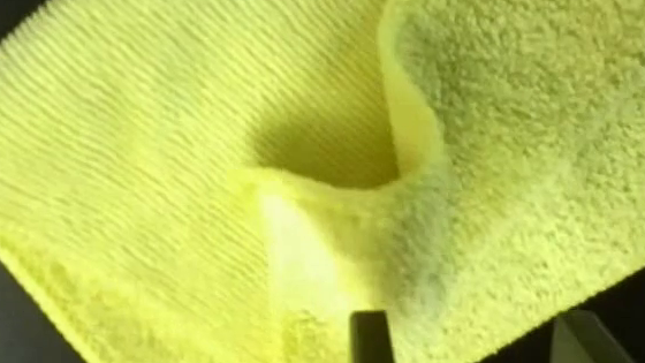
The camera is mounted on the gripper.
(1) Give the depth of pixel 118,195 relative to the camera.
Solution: approximately 7.5 inches
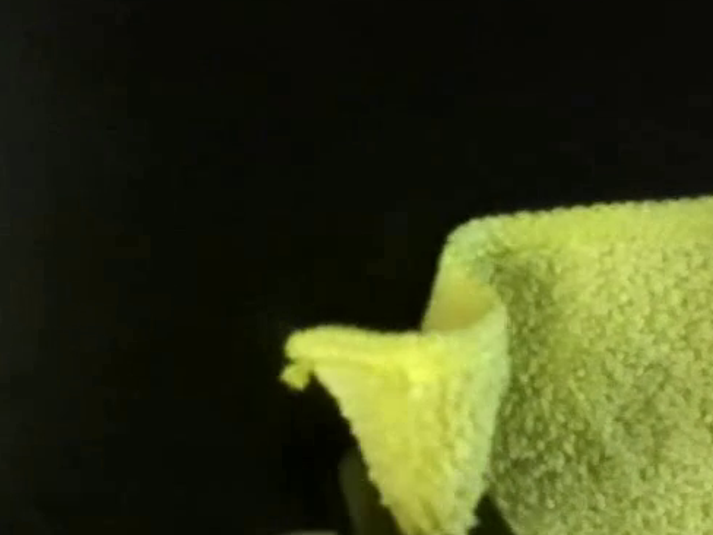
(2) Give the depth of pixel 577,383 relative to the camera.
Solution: approximately 7.0 inches
